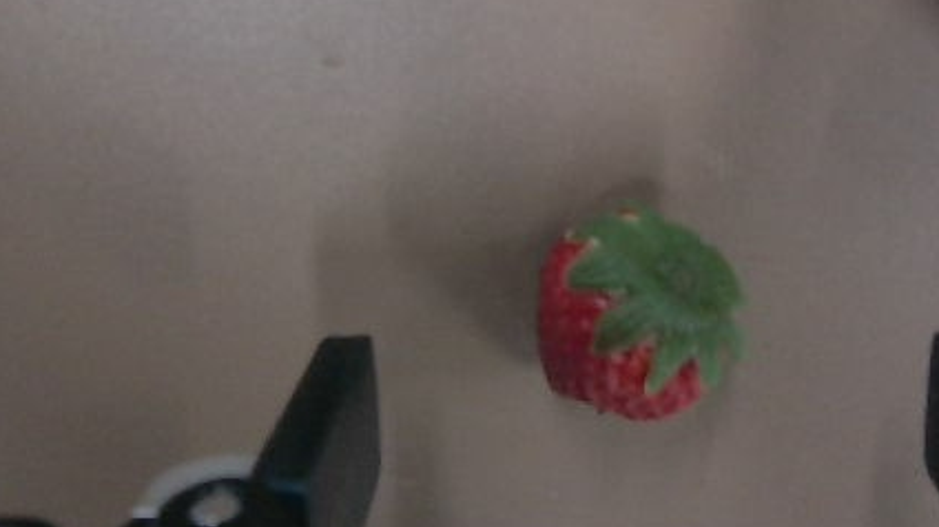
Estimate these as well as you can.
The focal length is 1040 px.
**Question:** The strawberry at (638, 337) — how wide is it in reality?
A) 1.5 cm
B) 2.9 cm
**Answer:** B)

**Question:** What depth does the camera see the strawberry at (638, 337) at?
A) 40.4 cm
B) 66.2 cm
C) 15.1 cm
D) 24.7 cm
**Answer:** C)

